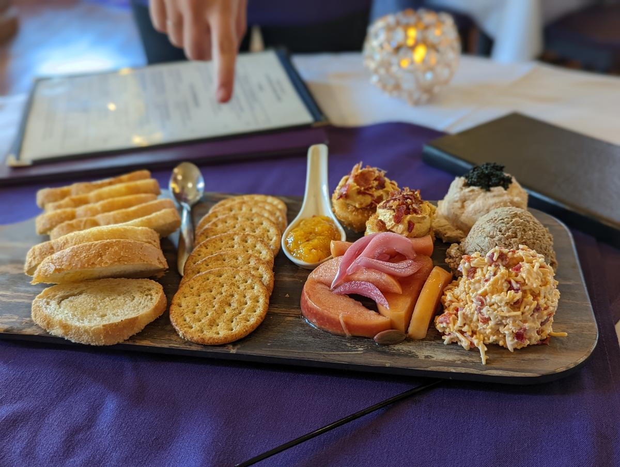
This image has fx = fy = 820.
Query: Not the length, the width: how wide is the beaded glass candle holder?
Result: That'd be about 83mm.
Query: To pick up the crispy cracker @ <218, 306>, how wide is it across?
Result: I'd estimate 63mm.
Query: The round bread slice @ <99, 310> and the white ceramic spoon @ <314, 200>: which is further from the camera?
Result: The more distant is the white ceramic spoon.
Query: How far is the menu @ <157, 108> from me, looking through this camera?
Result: It's roughly 763mm from the lens.
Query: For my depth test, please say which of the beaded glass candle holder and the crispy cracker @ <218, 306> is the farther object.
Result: It would be the beaded glass candle holder.
